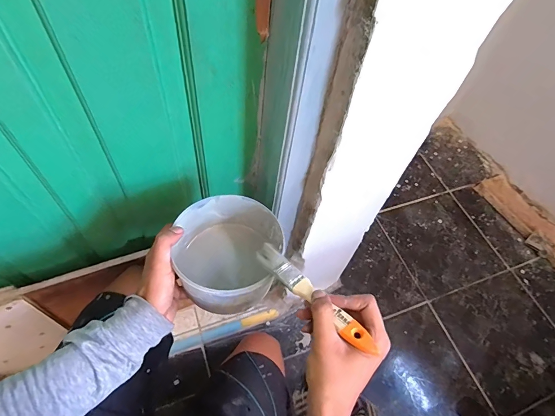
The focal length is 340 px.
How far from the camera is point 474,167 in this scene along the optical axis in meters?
1.247

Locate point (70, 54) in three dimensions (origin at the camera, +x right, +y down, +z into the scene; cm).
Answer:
(-19.9, -14.8, 32.8)

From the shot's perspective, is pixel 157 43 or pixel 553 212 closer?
pixel 157 43

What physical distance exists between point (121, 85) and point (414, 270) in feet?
2.942

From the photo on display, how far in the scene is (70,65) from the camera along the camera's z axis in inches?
13.27

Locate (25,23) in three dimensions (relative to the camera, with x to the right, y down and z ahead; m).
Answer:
(-0.217, -0.159, 0.292)

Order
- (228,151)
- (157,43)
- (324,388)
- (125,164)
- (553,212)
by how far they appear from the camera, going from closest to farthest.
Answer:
(324,388) → (157,43) → (125,164) → (228,151) → (553,212)

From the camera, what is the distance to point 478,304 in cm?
95.3

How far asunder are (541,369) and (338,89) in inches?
37.56

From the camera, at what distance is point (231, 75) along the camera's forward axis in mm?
404

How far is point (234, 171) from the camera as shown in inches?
21.96

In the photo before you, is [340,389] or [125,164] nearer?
[340,389]

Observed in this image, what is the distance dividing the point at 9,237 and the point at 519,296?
1205 mm

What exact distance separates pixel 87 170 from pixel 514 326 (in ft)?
3.556

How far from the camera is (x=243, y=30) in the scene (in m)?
0.365

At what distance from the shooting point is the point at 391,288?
37.67 inches

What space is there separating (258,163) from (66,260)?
0.357m

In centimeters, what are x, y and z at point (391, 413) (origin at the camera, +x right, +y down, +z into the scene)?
(26.2, 47.4, 78.4)

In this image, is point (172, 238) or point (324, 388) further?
point (172, 238)

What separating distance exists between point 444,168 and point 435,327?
593 millimetres

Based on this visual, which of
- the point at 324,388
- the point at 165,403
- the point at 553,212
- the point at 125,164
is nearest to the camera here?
the point at 324,388

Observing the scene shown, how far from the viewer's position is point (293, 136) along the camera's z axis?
426 millimetres

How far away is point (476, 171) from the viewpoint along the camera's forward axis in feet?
4.062
